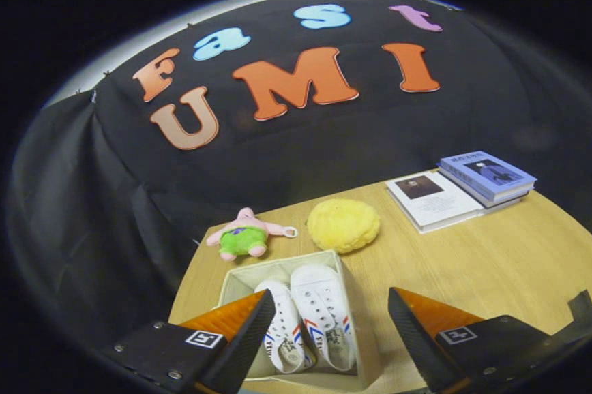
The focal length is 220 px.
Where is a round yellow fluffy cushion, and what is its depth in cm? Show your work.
Pixel: (343, 223)
Edge pixels: (306, 225), (379, 225)
Size in the image = 379 - 306 = 73 px
Actual size ≈ 16.8 cm
Depth = focal length × actual size / size in the image = 220 × 16.8 / 73 = 50.6 cm
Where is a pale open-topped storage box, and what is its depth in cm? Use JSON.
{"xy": [271, 270], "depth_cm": 32.7}
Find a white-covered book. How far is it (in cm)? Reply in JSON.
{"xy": [437, 206], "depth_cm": 52.5}
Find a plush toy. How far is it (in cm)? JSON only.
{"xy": [240, 238], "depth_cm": 54.1}
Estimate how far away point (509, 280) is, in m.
0.299
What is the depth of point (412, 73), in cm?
59.6
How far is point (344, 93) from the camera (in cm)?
65.4
